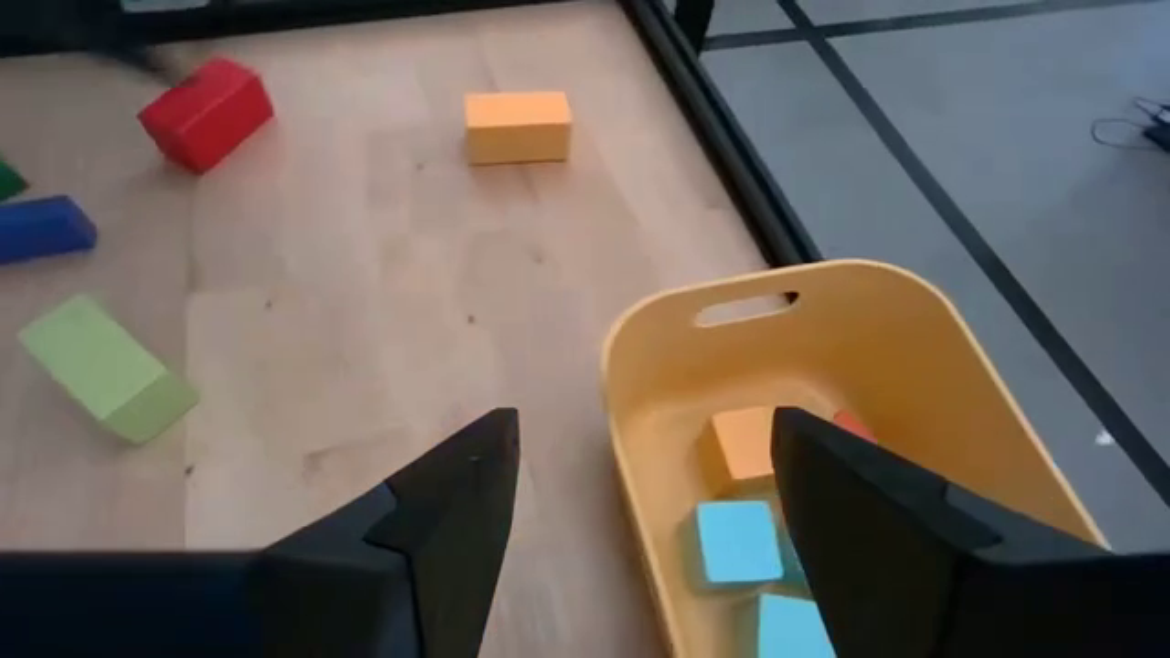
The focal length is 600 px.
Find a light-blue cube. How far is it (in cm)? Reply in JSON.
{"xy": [733, 521], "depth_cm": 22.8}
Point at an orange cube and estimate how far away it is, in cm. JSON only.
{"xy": [518, 121], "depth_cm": 33.6}
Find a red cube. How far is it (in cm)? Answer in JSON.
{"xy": [212, 110], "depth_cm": 32.2}
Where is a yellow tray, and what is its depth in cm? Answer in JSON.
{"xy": [867, 350], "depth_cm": 26.4}
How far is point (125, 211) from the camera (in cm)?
31.6
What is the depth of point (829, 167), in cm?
167.6
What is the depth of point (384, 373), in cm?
28.3
